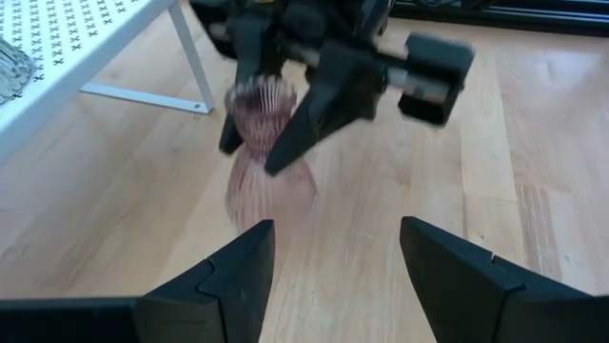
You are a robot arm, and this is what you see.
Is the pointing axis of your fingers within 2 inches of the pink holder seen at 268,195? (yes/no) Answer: Yes
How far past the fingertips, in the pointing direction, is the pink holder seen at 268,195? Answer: About 6.7 centimetres
